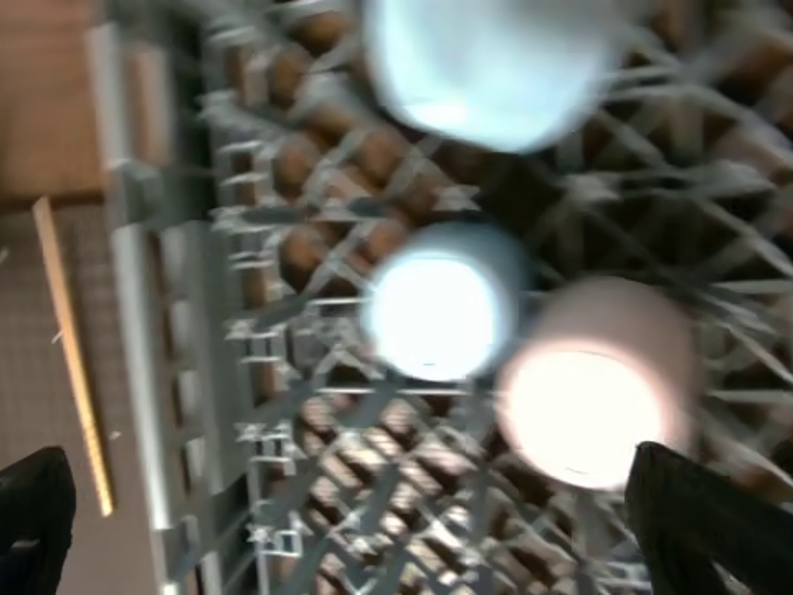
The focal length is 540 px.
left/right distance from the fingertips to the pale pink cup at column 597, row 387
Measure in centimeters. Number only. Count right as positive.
+8.1

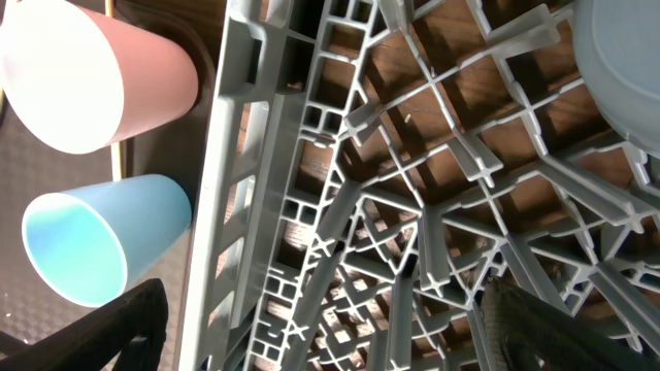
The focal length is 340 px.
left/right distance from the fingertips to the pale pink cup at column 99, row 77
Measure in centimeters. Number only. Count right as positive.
-11.5

